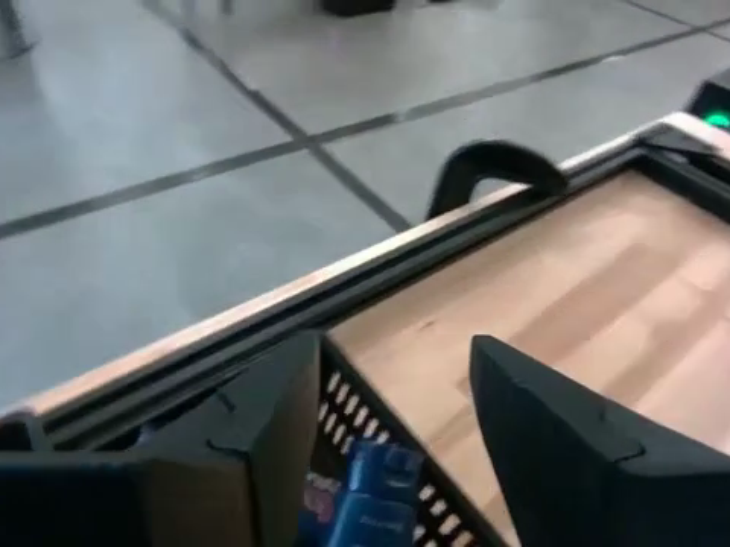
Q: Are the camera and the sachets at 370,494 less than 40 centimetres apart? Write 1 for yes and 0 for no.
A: 1
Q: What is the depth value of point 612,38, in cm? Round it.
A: 342 centimetres.
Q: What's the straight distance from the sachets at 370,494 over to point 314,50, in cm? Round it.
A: 285 centimetres.
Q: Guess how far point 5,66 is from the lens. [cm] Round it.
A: 213 centimetres.
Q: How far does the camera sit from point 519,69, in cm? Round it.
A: 284 centimetres.
